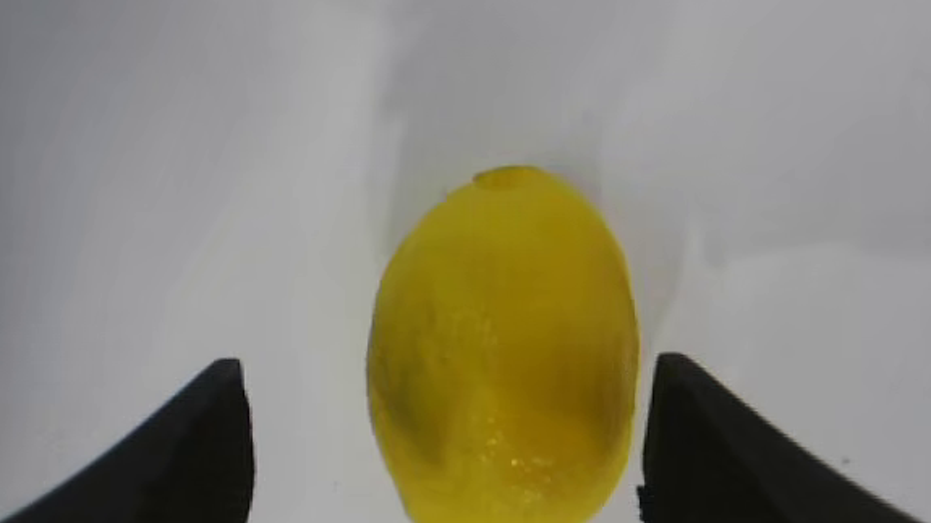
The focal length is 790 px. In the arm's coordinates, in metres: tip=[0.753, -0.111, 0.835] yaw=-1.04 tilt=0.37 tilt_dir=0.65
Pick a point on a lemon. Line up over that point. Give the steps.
Lemon: pixel (504, 361)
Going straight down, the gripper lands at: (443, 411)
Gap right in the image: about 0.010 m
Gap up in the image: about 0.008 m
Image right, in the arm's axes = (cos(yaw), sin(yaw)) = (cos(-1.04), sin(-1.04)) = (0.506, -0.862)
Image up, in the arm's axes = (-sin(yaw), cos(yaw)) = (0.862, 0.506)
Move = gap right * image right + gap up * image up = 0.010 * (0.506, -0.862) + 0.008 * (0.862, 0.506) = (0.012, -0.005) m
Target = tip + move = (0.753, -0.111) + (0.012, -0.005) = (0.765, -0.116) m
Length of the move = sqrt(0.012^2 + (-0.005)^2) = 0.013 m
Already lined up (within 0.02 m)? 0.013 < 0.02, so yes
